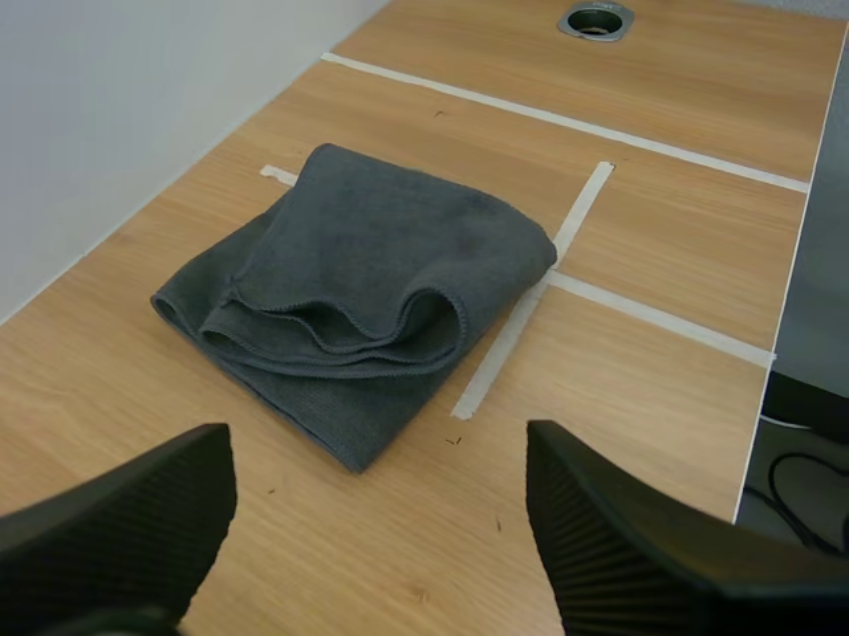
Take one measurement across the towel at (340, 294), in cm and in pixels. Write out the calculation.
True size: about 18.4 cm
Edges: (251, 391), (445, 181)
Size in pixels = sqrt((445 - 251)^2 + (391 - 181)^2) = 286 px
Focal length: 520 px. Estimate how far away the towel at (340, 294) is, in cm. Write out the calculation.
Depth = focal length * true size / size in pixels = 520 * 18.4 / 286 = 33.5 cm
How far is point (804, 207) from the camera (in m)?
0.37
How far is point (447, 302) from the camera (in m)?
0.30
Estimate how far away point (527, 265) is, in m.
0.30
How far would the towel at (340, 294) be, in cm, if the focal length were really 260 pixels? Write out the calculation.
Depth = focal length * true size / size in pixels = 260 * 18.4 / 286 = 16.7 cm
